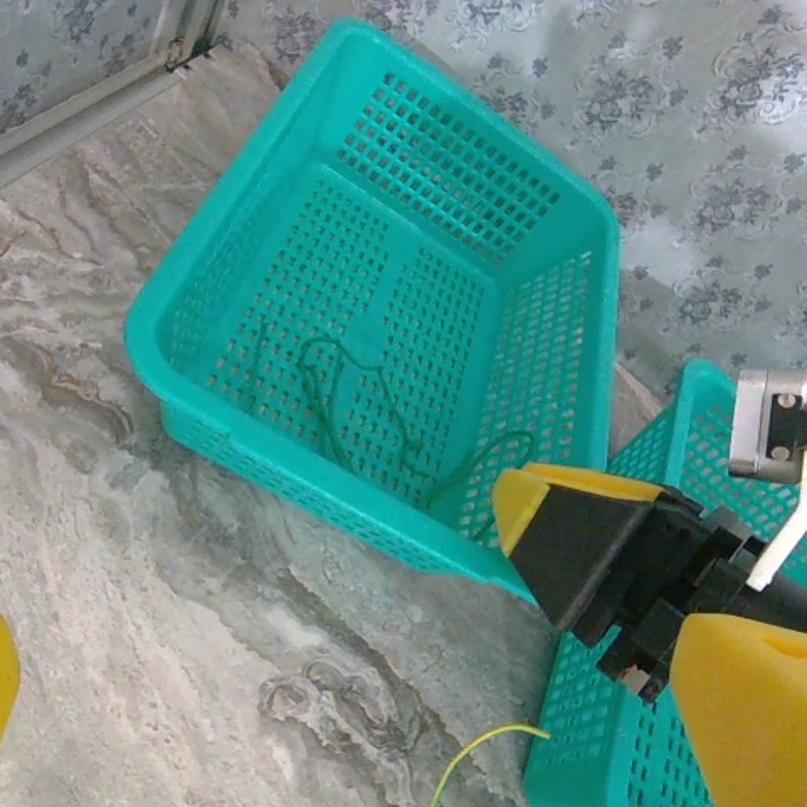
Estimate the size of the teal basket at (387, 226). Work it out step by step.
True size ~ 26.1 cm
Edge pixels: (212, 193), (605, 446)
Size in the image = sqrt((605 - 212)**2 + (446 - 193)**2) = 467 px
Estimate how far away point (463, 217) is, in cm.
54.3
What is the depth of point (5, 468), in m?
0.331
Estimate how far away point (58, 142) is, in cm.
44.5
